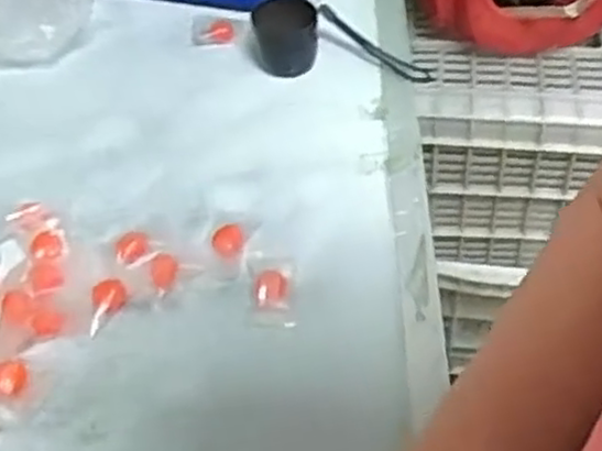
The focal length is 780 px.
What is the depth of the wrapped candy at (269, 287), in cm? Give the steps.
Opposite edges: (271, 257), (273, 326)
Physical span: about 4.3 cm
Apparent span = sqrt((273 - 271)^2 + (326 - 257)^2) = 69 px
Distance = focal length * physical span / apparent span = 780 * 4.3 / 69 = 48.6 cm
